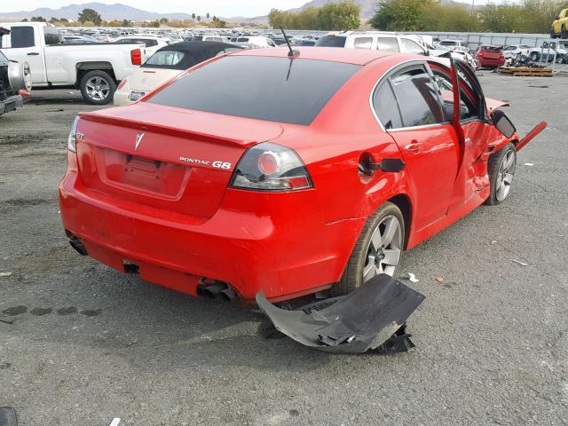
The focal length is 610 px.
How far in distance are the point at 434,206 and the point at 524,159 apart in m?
5.15

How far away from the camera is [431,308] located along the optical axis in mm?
4059

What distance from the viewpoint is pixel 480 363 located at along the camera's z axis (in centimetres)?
338

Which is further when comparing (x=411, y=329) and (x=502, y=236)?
(x=502, y=236)

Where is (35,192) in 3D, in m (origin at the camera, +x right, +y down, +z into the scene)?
(-2.69, -0.23, 6.62)

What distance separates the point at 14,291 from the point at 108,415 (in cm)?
168

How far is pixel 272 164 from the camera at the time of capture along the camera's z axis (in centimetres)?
316

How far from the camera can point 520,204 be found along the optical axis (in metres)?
6.62

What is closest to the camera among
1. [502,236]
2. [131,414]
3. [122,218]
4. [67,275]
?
[131,414]

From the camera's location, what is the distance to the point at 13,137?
10.1m

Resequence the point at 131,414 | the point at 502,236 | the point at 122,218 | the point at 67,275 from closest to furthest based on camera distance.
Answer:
the point at 131,414, the point at 122,218, the point at 67,275, the point at 502,236

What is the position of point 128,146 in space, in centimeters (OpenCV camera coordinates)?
(-88, -38, 348)

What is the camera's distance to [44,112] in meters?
13.6

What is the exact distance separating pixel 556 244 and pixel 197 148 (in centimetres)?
357

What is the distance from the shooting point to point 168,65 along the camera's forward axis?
11562mm

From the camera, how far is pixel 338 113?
3711mm

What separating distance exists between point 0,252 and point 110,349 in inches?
76.7

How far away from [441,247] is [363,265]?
171cm

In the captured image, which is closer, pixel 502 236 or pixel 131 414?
pixel 131 414

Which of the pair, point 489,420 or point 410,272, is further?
point 410,272

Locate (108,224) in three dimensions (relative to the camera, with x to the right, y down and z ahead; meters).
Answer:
(-1.00, 0.07, 3.50)

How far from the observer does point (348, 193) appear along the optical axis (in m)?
3.52

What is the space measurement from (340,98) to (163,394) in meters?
2.02
